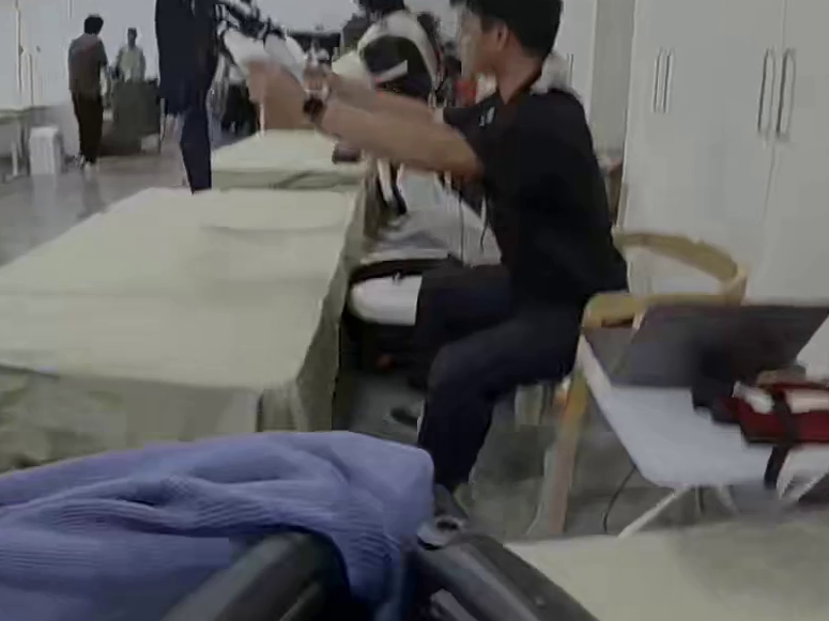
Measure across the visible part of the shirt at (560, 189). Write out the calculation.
True size: about 26.7 cm
Opposite edges: (488, 219), (602, 173)
Apparent size = sqrt((602 - 488)^2 + (219 - 173)^2) = 123 px
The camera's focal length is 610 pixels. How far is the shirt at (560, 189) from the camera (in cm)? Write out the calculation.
Depth = focal length * true size / apparent size = 610 * 26.7 / 123 = 132.4 cm
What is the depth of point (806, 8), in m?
1.394
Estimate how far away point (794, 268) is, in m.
1.488
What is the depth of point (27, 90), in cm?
612.2
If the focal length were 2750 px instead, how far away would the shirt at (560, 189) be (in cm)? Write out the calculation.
Depth = focal length * true size / apparent size = 2750 * 26.7 / 123 = 597.0 cm
